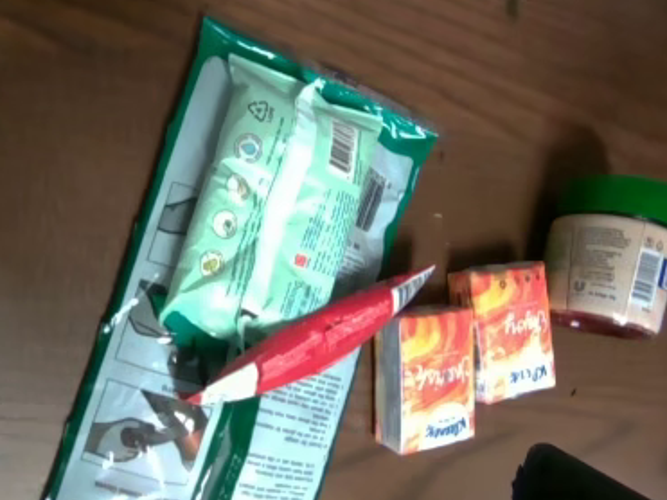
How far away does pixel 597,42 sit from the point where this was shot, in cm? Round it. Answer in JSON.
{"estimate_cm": 42}
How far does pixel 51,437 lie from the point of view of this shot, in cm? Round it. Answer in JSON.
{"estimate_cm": 24}
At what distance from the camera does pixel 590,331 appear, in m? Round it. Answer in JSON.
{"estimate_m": 0.39}
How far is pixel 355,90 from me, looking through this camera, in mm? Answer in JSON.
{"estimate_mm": 310}
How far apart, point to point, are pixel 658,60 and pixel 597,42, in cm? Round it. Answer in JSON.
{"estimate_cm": 6}
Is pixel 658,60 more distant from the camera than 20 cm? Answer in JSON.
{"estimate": true}
